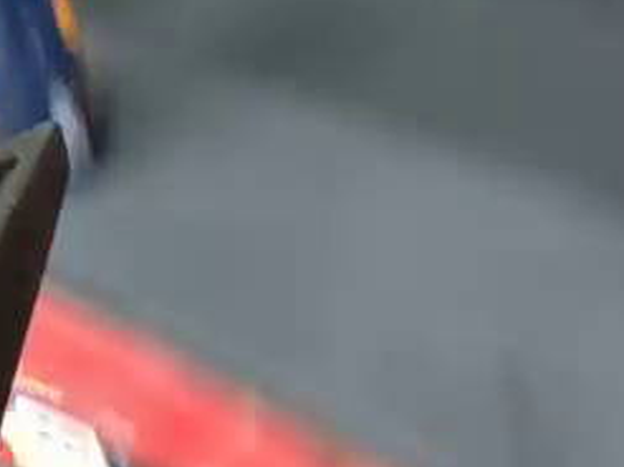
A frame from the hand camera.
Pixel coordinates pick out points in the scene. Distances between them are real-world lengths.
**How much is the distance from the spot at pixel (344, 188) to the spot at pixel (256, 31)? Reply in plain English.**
5.2 inches

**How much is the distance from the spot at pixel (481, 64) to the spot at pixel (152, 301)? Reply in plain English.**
8.2 inches

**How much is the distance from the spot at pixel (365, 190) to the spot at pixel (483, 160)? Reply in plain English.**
2.2 inches

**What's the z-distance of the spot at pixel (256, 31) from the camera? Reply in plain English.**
The spot at pixel (256, 31) sits about 17.5 inches away.

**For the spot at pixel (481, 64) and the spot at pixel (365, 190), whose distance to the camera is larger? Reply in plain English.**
That would be the spot at pixel (481, 64).

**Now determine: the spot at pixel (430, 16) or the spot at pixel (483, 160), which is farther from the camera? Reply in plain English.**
The spot at pixel (430, 16).

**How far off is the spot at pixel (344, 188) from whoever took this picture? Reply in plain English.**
14.2 inches.

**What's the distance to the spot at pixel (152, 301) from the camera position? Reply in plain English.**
Estimated at 12.6 inches.

